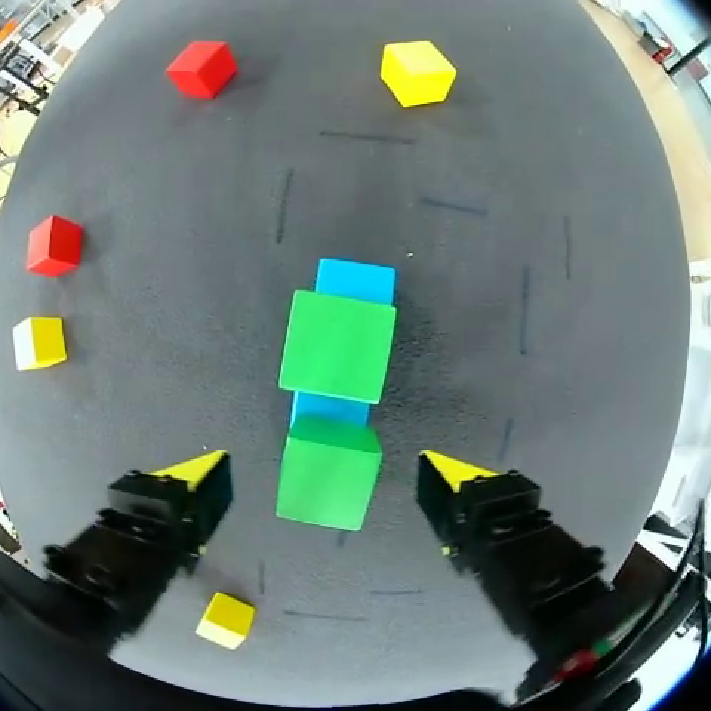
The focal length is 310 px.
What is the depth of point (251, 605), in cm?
15.8
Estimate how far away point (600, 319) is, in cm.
13.9
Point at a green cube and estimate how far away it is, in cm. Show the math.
Position in the image: (336, 348)
Endpoints: (286, 338), (388, 355)
Span in pixels = sqrt((388 - 286)^2 + (355 - 338)^2) = 103 px
True span: about 3.0 cm
Depth = focal length * true span / span in pixels = 310 * 3.0 / 103 = 9.0 cm
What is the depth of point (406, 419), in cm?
14.8
